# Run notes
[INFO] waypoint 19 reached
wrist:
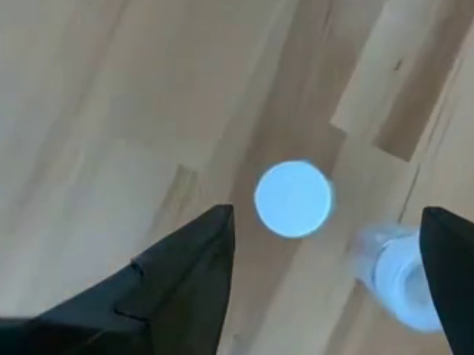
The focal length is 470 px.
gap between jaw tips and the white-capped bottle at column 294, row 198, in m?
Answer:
About 0.052 m straight-line.
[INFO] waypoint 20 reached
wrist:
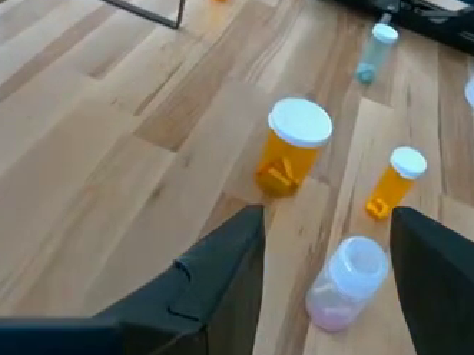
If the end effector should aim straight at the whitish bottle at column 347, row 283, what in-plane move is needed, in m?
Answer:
You'd go 0.019 m to the right and 0.106 m down.
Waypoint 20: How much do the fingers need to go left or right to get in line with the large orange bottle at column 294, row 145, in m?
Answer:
0.011 m to the left, approximately.
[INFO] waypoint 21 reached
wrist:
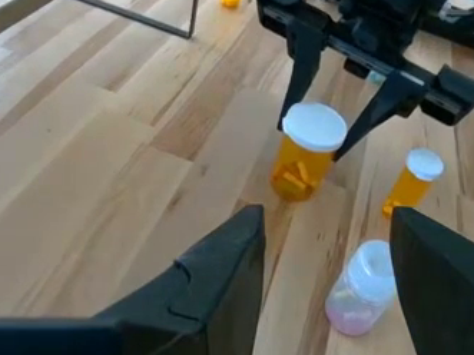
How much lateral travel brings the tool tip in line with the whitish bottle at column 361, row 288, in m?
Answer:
For the whitish bottle at column 361, row 288: 0.028 m to the right.
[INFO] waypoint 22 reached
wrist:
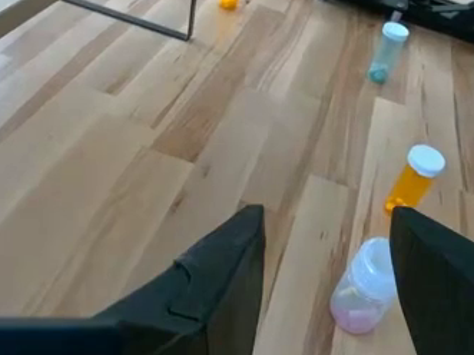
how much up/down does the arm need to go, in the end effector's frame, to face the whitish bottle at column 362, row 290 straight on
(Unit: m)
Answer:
The whitish bottle at column 362, row 290 is 0.111 m down.
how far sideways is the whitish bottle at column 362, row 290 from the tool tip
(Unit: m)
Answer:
It comes to 0.029 m to the right.
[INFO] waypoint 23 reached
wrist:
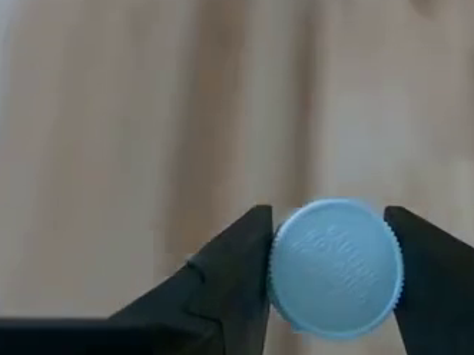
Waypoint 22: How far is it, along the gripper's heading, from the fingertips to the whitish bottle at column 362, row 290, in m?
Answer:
The whitish bottle at column 362, row 290: 0.124 m.
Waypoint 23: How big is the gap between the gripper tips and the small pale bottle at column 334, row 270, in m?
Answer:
The small pale bottle at column 334, row 270 is 0.022 m away.
